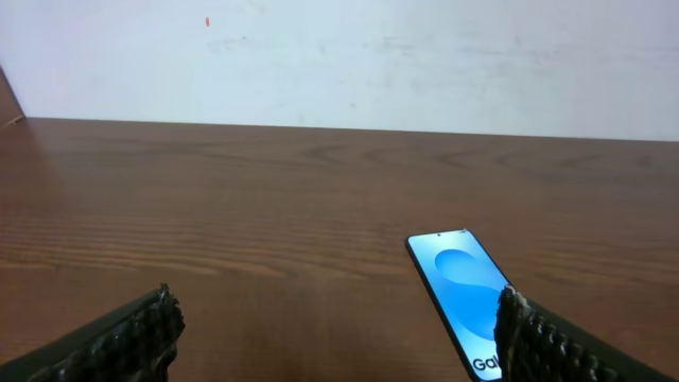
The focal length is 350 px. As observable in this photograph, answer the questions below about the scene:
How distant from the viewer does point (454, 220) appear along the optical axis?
0.401 m

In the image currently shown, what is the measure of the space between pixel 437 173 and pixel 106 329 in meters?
0.463

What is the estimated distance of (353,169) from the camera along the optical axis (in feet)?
1.614

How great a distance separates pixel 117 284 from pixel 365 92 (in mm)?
442

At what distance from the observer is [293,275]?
0.321 m

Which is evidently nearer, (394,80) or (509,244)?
(509,244)

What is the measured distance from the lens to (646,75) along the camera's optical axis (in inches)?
22.23

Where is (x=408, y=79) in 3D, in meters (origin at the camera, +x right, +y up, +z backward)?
(0.110, 0.185, -0.567)

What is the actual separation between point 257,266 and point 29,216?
0.895ft

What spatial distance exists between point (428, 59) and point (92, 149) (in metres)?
0.536

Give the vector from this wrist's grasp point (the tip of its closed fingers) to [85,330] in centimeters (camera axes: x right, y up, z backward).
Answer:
(-5.1, 0.6, 2.6)

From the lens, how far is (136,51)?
0.546 meters

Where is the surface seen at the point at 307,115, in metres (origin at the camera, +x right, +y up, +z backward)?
(-0.061, 0.133, -0.602)

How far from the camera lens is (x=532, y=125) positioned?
24.05 inches

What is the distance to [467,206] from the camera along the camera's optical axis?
425 mm

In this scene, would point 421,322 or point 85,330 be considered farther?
point 421,322

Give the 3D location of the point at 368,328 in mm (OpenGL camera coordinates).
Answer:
(21, -110, -277)

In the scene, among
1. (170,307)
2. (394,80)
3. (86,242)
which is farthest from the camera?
(394,80)

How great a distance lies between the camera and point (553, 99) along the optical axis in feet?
1.919

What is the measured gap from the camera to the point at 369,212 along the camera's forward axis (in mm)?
407

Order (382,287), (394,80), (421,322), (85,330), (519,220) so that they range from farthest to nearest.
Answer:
(394,80) → (519,220) → (382,287) → (421,322) → (85,330)

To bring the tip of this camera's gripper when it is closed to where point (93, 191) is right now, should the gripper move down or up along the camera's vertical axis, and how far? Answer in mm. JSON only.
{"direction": "up", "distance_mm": 34}

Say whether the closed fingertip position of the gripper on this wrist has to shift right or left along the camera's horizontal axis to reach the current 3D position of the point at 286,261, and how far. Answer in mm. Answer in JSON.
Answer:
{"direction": "left", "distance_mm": 53}

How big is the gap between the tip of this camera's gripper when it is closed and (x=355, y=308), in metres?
0.209

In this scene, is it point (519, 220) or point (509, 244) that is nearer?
point (509, 244)

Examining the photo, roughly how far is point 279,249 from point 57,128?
0.500m

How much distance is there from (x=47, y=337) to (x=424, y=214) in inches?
14.31
